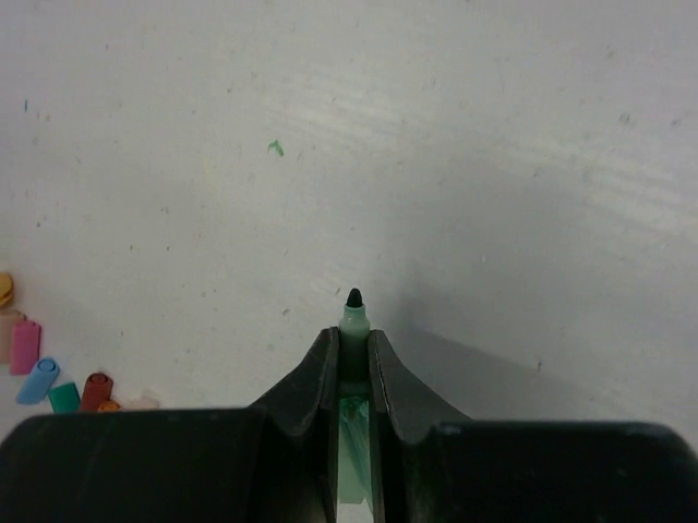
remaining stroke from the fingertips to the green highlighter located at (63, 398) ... 1.4 cm
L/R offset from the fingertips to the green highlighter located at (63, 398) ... 16.3 cm to the left
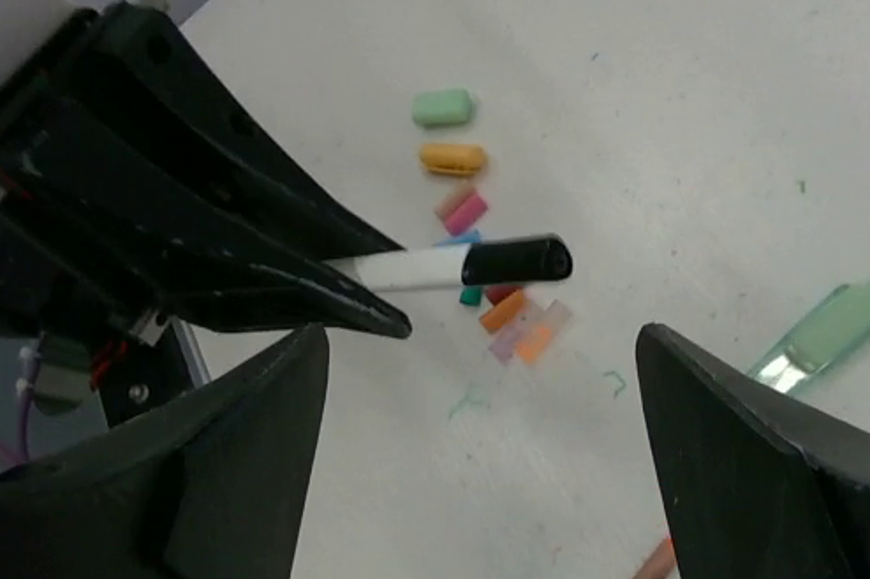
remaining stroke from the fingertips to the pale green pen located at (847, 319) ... 9.6 cm
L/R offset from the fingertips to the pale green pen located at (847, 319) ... 17.5 cm to the right
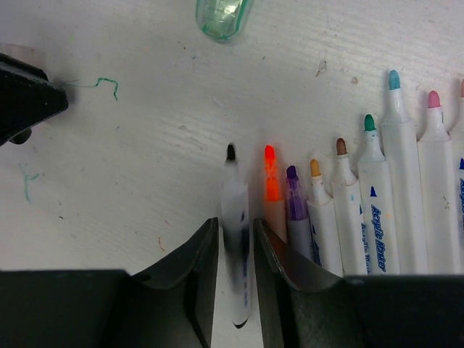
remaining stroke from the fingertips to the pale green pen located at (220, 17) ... 5.3 cm
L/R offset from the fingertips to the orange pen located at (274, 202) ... 1.9 cm to the right
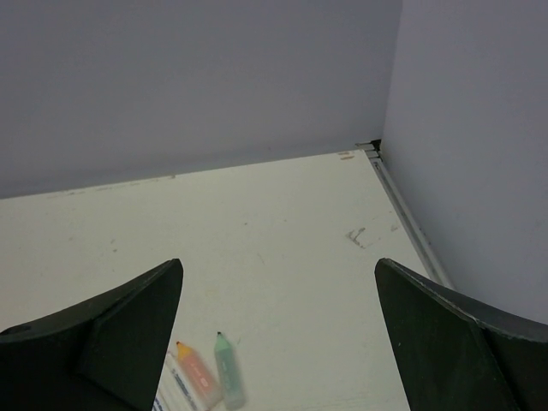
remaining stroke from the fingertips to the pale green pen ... 4.2 cm
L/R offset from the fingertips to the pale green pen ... 6.9 cm to the left
